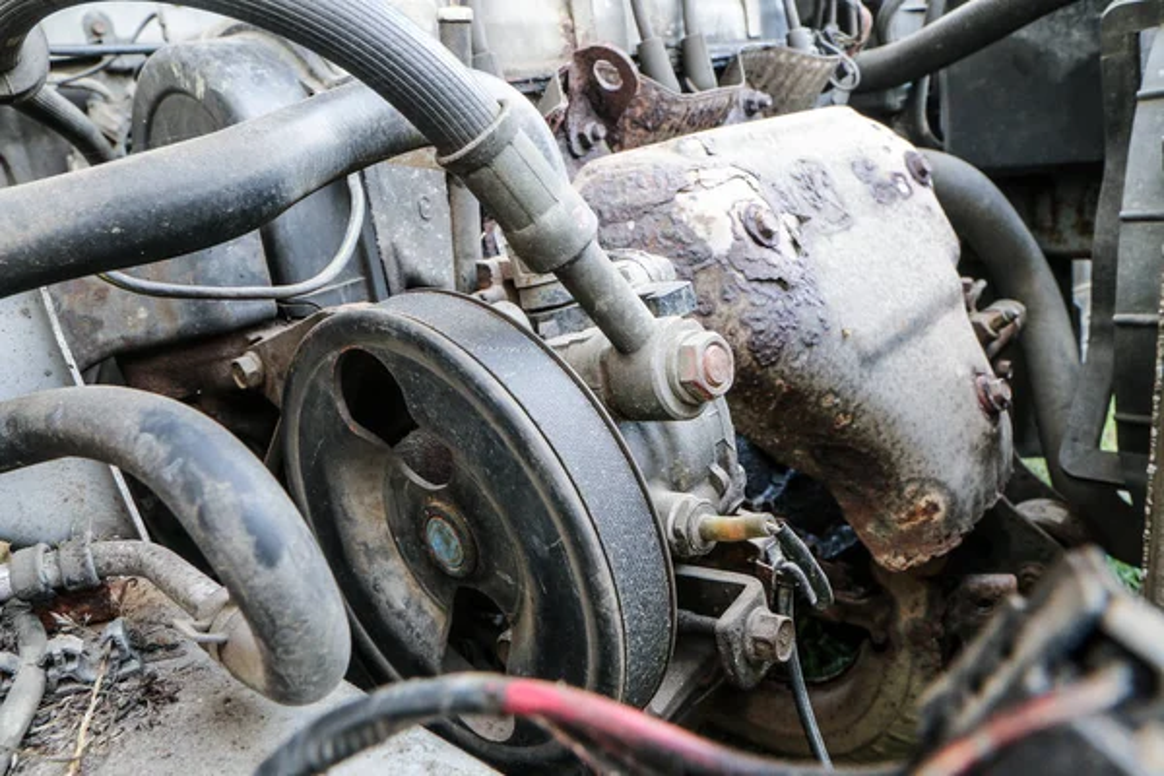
wondering how long the metal fastener at pixel <449, 542> is
[centimeters] 3.0
How wide is the hex bolt at pixel <705, 365>, for grasping purposes, in centimeters? 2.6
The hex bolt at pixel <705, 365> — depth, in centimeters? 50.2
